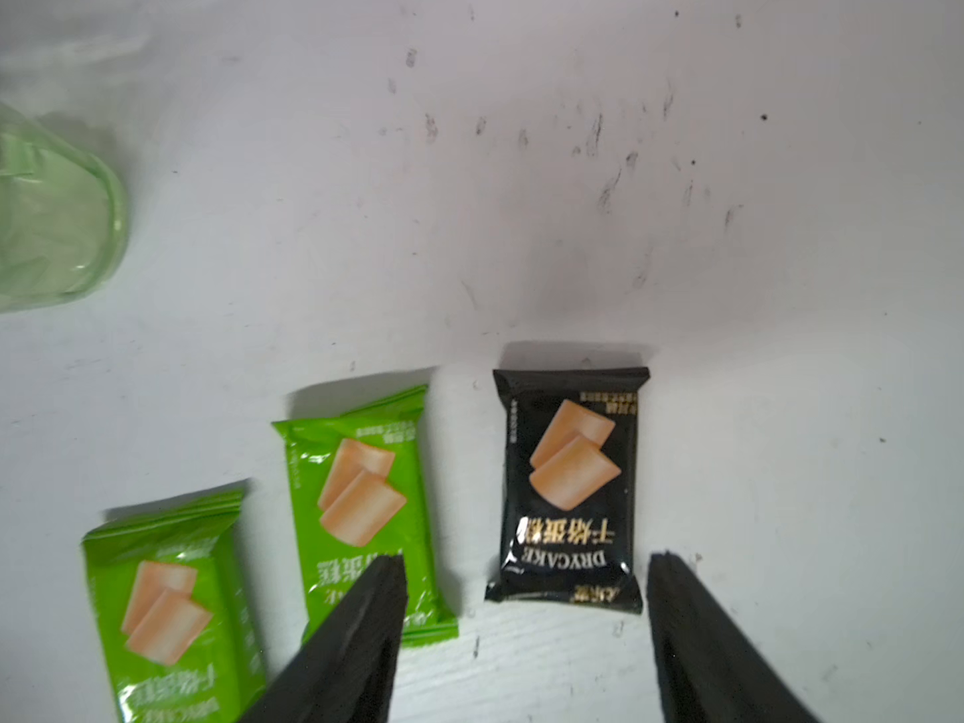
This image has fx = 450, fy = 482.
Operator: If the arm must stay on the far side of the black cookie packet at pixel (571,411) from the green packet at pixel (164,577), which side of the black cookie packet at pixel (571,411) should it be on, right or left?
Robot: right
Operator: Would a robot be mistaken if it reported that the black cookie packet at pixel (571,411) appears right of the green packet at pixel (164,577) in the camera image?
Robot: no
